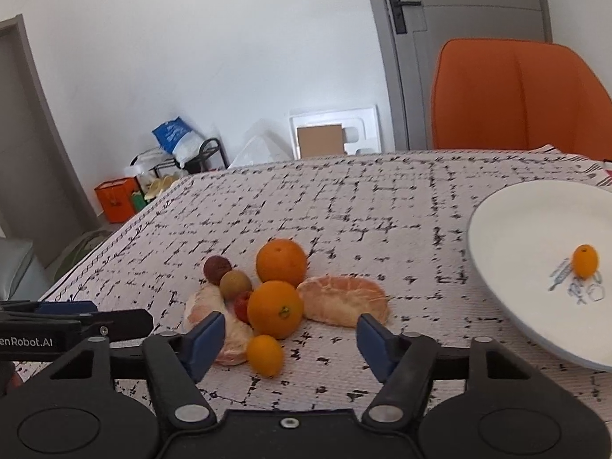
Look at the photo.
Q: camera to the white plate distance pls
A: It's 22.3 centimeters away.
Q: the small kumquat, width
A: About 2.4 centimeters, judging by the image.
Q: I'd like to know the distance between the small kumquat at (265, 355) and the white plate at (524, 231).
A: Roughly 22.4 centimeters.
